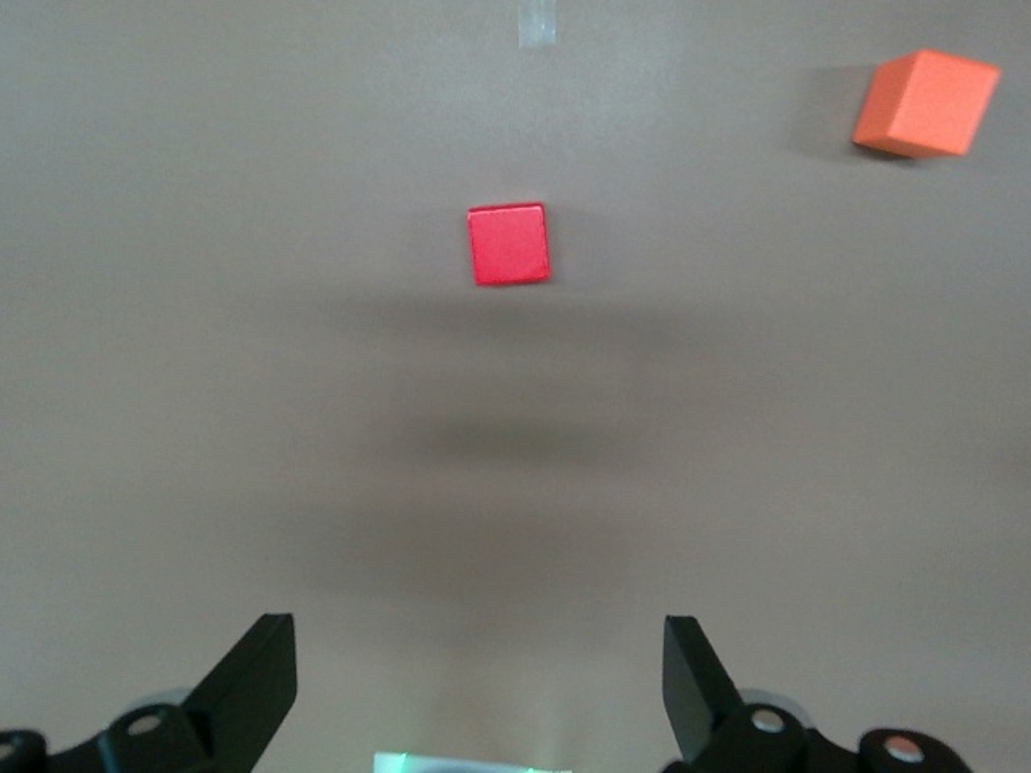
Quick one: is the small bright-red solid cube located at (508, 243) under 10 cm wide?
Yes.
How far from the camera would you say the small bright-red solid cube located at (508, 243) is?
Roughly 40.6 cm.
